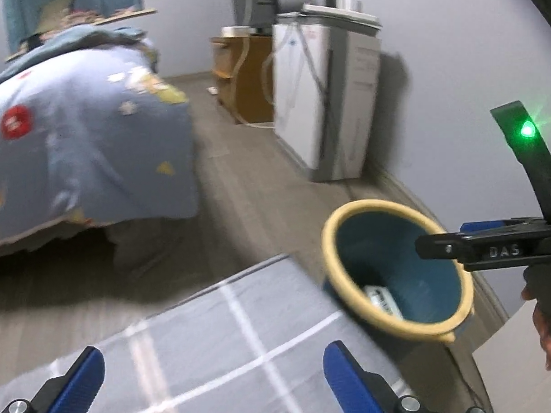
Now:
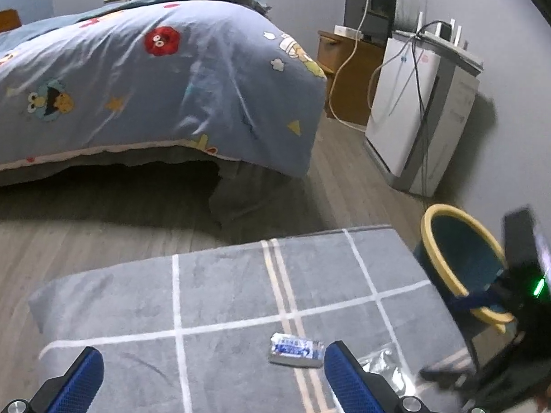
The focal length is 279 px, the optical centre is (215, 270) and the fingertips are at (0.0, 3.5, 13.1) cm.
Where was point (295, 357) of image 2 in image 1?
out of view
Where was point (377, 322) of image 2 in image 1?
[266, 390]
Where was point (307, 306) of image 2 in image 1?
[181, 391]
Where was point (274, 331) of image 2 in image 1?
out of view
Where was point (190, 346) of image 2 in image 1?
out of view
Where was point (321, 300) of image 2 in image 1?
[195, 381]
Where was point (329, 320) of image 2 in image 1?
[207, 401]
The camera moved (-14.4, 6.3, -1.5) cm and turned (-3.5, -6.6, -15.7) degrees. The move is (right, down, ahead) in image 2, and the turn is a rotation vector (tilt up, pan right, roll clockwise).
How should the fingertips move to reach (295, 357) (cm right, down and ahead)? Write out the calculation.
Match in image 1: out of view, so can't triangulate
Estimated depth ≈ 26.3 cm
Right of the camera ≈ 8.0 cm
Down from the camera ≈ 8.8 cm
From the fingertips = (right, down, depth) - fingertips = (8.0, 8.8, 26.3) - (0.0, 3.5, 13.1) = (8.0, 5.3, 13.2) cm
Between the fingers? no
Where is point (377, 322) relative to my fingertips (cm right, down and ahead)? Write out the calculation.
Match in image 1: (266, 390)
Lens distortion: too large to triangulate
Estimated depth ≈ 29.3 cm
Right of the camera ≈ 19.6 cm
Down from the camera ≈ 6.3 cm
From the fingertips = (right, down, depth) - fingertips = (19.6, 6.3, 29.3) - (0.0, 3.5, 13.1) = (19.6, 2.8, 16.2) cm
Between the fingers? no
